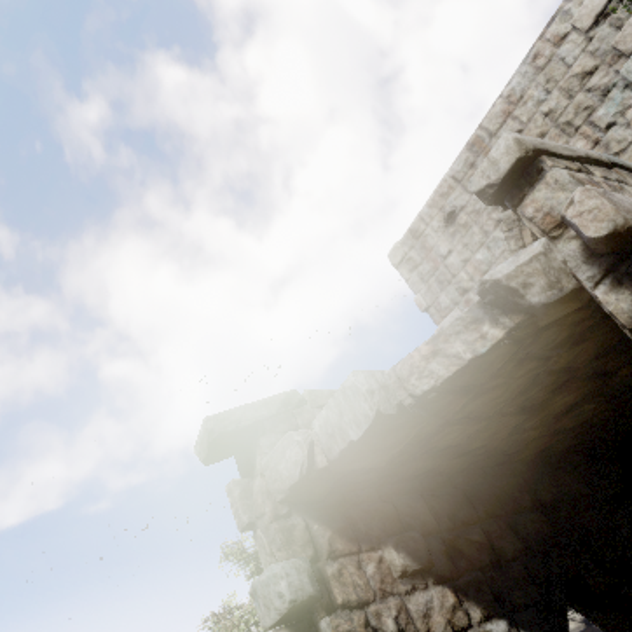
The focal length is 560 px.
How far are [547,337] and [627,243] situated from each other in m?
1.10

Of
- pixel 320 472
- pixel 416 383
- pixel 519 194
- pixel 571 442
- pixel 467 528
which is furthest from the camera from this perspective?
pixel 571 442

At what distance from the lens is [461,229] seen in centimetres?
1066

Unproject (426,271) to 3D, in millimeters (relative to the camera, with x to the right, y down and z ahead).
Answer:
(2133, -850, 11337)

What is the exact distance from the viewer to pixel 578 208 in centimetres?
348

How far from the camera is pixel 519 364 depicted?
4537 millimetres

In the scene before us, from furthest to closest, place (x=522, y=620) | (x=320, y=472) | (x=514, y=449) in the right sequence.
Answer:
1. (x=514, y=449)
2. (x=522, y=620)
3. (x=320, y=472)

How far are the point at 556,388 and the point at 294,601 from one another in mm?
2982

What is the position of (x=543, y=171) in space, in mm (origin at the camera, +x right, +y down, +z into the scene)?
(1520, -966, 3975)

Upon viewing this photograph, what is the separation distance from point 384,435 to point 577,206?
2084mm

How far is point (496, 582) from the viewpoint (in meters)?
5.36

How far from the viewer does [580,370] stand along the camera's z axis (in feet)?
17.0

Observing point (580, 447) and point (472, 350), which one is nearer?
point (472, 350)

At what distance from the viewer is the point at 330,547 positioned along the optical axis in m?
4.81

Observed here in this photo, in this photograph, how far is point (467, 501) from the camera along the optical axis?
5937mm

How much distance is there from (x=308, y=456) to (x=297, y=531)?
0.68 metres

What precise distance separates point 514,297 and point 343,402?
150 cm

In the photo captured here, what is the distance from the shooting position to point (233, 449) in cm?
538

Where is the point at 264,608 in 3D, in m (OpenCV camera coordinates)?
(-0.43, 2.37, 4.43)

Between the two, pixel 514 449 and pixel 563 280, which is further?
pixel 514 449

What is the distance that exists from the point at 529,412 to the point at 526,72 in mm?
6574

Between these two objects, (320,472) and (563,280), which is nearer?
(563,280)

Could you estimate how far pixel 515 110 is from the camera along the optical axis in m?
9.81
